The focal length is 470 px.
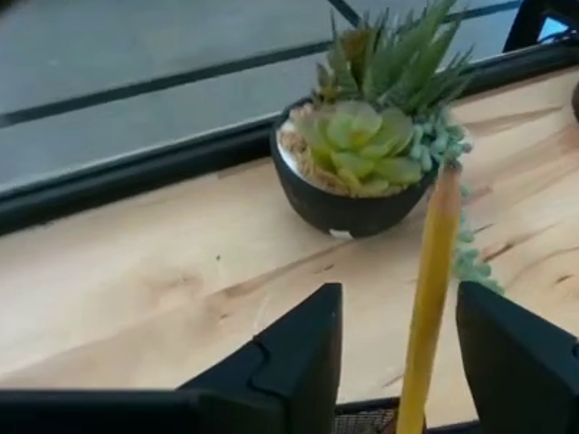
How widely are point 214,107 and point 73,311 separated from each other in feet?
5.081

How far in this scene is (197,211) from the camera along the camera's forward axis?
0.318 meters

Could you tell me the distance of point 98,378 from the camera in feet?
0.817

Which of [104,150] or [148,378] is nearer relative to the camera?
[148,378]

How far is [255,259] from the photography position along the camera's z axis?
0.959 feet

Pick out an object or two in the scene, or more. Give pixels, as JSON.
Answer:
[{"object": "yellow pencil", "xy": [427, 292]}]

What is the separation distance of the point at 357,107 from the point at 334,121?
0.054 ft

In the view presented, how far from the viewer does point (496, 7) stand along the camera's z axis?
229.7cm

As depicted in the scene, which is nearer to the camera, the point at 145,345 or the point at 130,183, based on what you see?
the point at 145,345

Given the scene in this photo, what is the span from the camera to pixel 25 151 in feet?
5.263

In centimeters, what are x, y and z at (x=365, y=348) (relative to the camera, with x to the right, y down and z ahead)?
(4.2, 7.2, 25.1)

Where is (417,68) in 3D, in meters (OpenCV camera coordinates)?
(0.072, -0.083, 0.254)

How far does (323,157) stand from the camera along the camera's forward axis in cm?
24.7

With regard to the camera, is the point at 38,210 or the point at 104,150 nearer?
the point at 38,210

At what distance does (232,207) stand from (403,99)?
5.24 inches

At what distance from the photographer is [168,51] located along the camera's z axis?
1986 millimetres

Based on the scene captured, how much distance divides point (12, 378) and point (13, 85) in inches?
73.79

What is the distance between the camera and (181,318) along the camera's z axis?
0.882 ft
